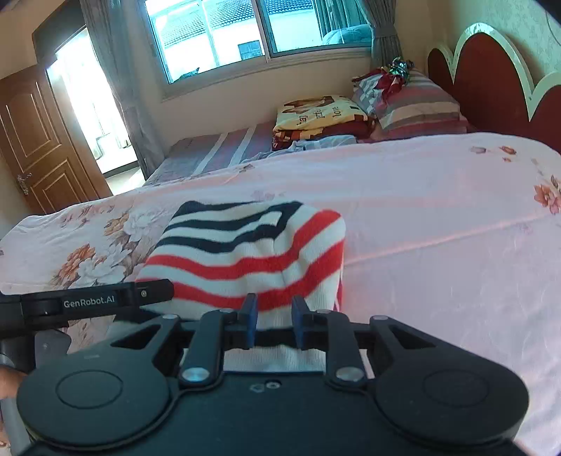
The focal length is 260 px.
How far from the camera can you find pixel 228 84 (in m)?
1.621

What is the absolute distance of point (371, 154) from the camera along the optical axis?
0.427 metres

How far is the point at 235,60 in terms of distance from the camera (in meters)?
1.605

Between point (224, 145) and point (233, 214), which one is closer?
point (233, 214)

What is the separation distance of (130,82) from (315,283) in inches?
82.55

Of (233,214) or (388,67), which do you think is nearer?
(233,214)

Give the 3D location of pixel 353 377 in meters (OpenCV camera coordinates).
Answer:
(0.019, 0.034, 0.055)

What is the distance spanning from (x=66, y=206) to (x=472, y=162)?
2781 mm

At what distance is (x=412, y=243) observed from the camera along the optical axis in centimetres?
26.0

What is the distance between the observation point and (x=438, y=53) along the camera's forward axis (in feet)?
3.651

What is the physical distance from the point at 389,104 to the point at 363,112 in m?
0.150

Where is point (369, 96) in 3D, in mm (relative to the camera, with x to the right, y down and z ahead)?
(505, -763, 1182)

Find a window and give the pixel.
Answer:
(245,31)

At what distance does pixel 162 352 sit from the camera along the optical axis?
0.068 metres

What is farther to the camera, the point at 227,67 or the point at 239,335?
the point at 227,67

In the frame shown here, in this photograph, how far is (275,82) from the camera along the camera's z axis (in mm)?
1590

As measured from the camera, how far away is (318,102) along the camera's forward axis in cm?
142.5

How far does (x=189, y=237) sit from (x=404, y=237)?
240mm

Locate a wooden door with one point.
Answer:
(38, 140)
